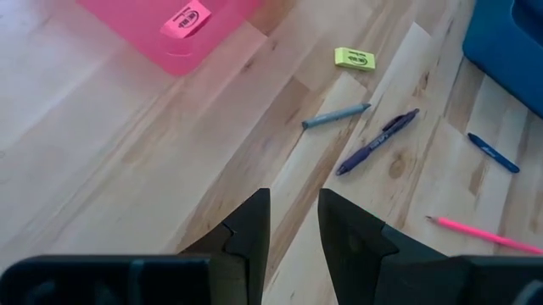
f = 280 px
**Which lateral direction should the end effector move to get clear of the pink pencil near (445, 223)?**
left

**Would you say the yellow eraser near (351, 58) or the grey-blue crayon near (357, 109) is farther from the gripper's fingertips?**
the yellow eraser

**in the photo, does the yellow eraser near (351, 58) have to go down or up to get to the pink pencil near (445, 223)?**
down

